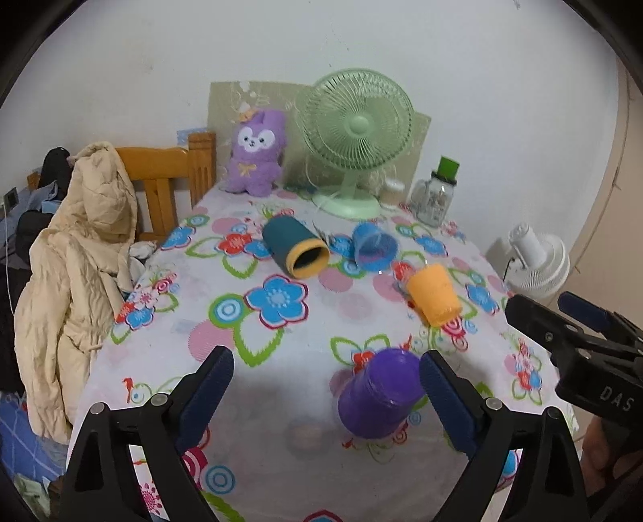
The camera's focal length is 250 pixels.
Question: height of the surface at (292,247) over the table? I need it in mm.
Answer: 49

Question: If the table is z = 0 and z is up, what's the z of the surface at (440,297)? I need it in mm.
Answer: 48

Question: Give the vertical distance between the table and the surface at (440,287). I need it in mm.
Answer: 55

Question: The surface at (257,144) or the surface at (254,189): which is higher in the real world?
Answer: surface at (257,144)

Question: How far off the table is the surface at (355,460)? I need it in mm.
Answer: 0

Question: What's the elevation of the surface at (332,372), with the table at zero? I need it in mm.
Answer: 0

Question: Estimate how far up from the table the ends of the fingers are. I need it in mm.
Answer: 126

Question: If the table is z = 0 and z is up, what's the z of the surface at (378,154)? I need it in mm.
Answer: 161

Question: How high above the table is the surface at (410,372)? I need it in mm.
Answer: 78

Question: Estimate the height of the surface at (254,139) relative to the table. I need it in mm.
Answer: 137

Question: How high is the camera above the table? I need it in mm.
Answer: 236

